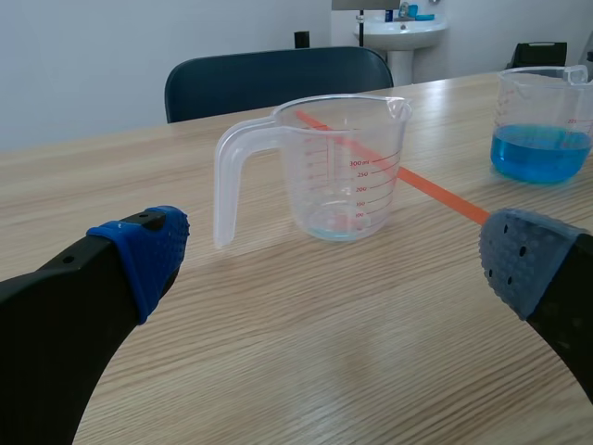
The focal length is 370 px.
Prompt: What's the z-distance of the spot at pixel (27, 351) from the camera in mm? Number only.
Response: 62

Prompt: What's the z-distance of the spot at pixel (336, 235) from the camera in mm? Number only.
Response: 261

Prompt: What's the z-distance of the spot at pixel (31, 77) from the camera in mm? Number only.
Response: 1339

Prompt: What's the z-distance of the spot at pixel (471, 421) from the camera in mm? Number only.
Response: 152

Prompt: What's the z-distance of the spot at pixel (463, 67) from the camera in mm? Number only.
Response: 2384

